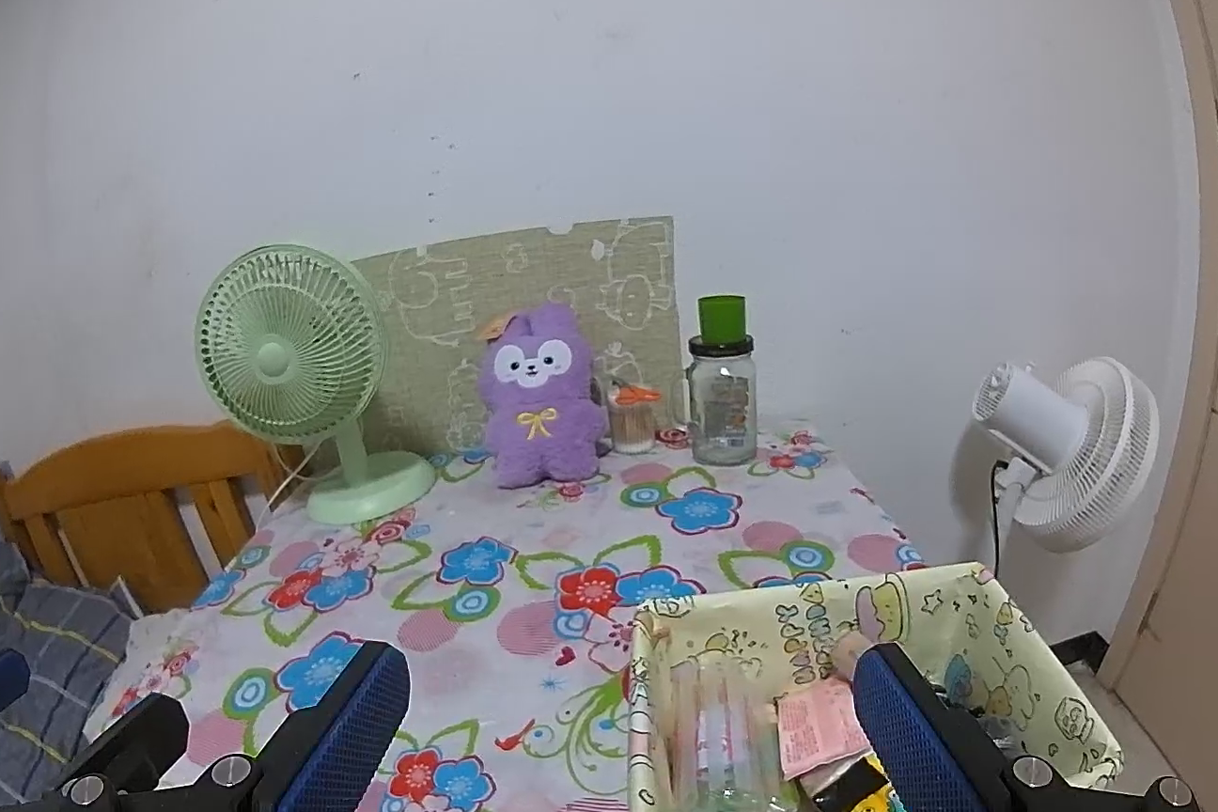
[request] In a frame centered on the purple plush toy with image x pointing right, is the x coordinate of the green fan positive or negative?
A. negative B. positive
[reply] A
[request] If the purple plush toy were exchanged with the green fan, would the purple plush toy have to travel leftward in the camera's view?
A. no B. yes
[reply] B
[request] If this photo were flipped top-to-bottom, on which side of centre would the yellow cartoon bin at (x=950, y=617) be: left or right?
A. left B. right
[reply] B
